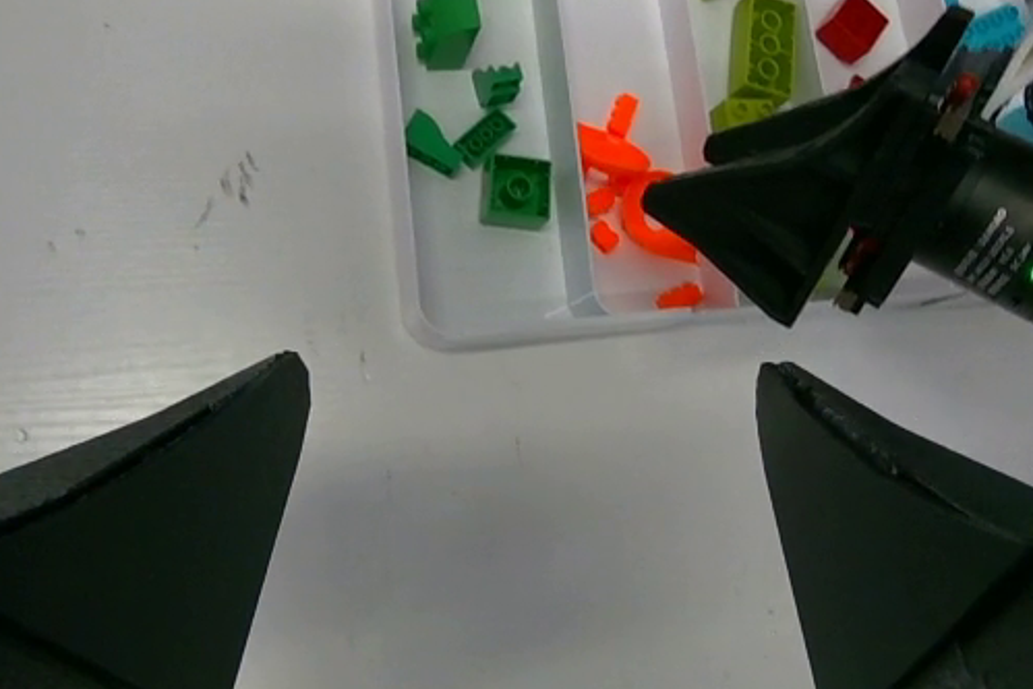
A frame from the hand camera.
Query: Using the white tray at (504, 338) as the origin, is the red brick at (851, 23) up or down along the image's vertical axis?
A) up B) down
Result: A) up
Query: Choose right or left: which side of the red brick at (851, 23) is the white tray at (504, 338) on in the image?
A) left B) right
Result: A) left
Query: The red brick at (851, 23) narrower than 5 centimetres?
A) No B) Yes
Result: B) Yes
